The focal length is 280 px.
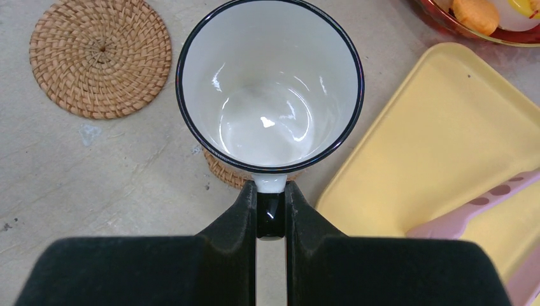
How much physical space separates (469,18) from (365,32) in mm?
88

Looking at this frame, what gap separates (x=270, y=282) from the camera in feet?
0.741

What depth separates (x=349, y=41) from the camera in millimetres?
132

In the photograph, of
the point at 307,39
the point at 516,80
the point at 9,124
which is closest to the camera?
the point at 307,39

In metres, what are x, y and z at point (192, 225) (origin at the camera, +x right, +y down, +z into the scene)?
(-0.067, 0.055, 0.223)

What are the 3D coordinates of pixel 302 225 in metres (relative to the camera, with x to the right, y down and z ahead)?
(0.008, 0.021, 0.085)

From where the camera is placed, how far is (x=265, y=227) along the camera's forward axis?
0.124m

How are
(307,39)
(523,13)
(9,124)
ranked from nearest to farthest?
(307,39) < (9,124) < (523,13)

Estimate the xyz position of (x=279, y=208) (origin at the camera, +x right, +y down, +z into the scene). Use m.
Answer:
(0.002, 0.023, 0.126)

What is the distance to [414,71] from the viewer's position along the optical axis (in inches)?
9.76

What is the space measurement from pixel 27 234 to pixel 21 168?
0.166 feet

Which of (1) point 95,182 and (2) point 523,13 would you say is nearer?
(1) point 95,182

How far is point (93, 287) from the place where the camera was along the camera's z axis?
0.032 m

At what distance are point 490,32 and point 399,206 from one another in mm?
172

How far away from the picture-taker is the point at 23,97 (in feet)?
0.705

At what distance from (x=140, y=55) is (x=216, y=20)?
125 millimetres

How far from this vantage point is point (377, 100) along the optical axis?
0.817 ft

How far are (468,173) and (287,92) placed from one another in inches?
7.83

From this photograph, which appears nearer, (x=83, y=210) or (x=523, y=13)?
(x=83, y=210)

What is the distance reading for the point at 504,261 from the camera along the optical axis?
24.8cm

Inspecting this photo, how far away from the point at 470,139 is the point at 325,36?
198mm

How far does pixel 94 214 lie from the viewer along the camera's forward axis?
21.5cm
